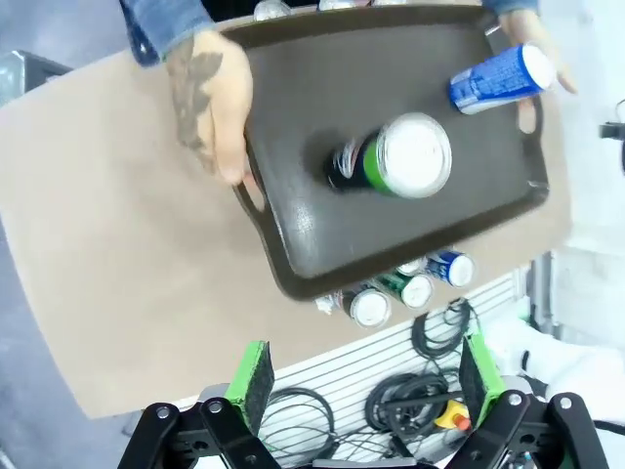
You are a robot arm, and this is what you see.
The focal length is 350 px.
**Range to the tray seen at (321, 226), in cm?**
41.1

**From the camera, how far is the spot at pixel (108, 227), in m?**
0.495

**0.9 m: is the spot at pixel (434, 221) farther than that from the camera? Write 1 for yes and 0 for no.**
0

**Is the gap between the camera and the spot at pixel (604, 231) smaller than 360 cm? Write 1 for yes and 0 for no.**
1

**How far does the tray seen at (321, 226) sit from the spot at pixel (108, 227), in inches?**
13.4

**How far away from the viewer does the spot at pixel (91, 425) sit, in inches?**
53.2

